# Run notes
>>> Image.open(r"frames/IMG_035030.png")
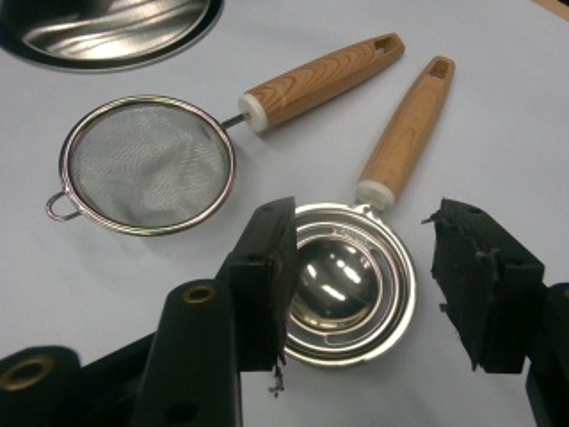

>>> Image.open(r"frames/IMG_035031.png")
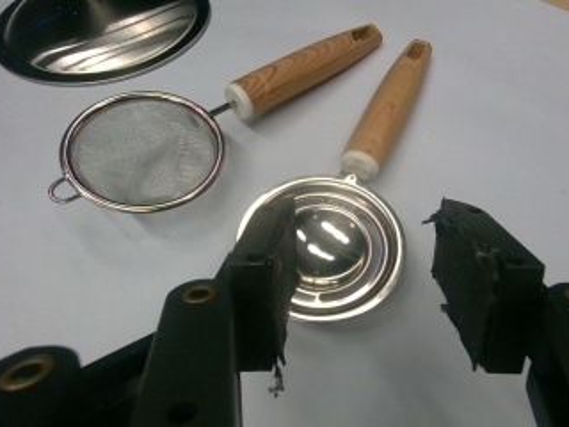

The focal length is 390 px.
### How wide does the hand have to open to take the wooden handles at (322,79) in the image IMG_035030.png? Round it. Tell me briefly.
Just about 2 centimeters.

